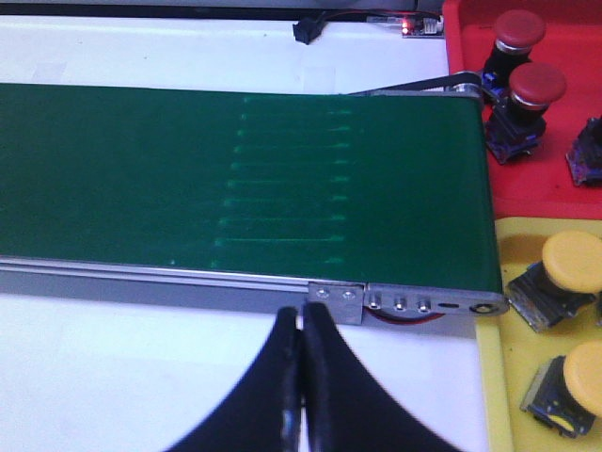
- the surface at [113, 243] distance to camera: 29.4 centimeters
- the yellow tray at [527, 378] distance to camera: 30.3 centimeters
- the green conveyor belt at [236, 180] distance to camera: 31.3 centimeters
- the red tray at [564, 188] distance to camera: 37.0 centimeters
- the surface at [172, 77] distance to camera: 46.9 centimeters
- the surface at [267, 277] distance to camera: 27.8 centimeters
